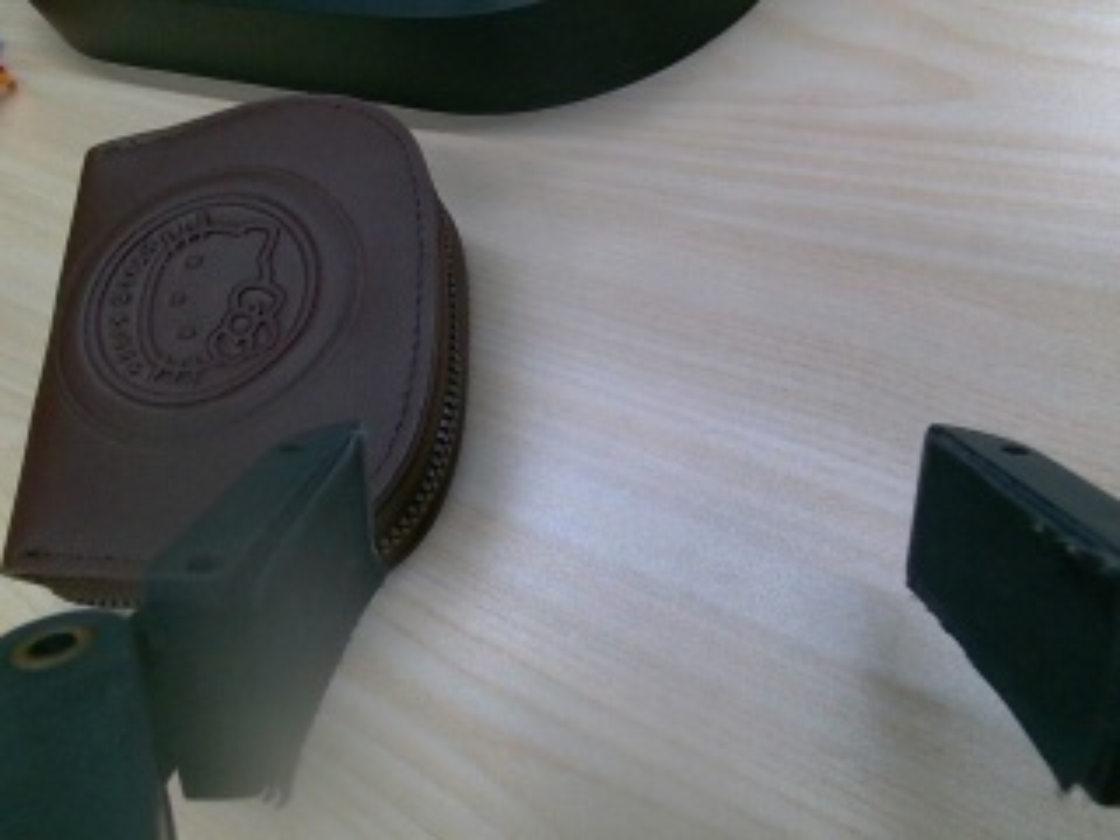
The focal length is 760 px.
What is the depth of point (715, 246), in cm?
16.7
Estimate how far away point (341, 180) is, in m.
0.155
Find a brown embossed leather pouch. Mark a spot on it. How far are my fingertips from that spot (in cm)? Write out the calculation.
Where the fingertips would meet: pixel (632, 478), depth ~ 11.2 cm
Brown embossed leather pouch: pixel (260, 306), depth ~ 14.6 cm
Forward = object depth - fingertip depth = 14.6 - 11.2 = 3.4 cm
Right of the fingertips ~ -6.9 cm
Down from the fingertips ~ -3.1 cm
Straight-line distance = sqrt(forward**2 + right**2 + down**2) = sqrt(3.4**2 + (-6.9)**2 + (-3.1)**2) = 8.3 cm
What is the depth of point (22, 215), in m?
0.236
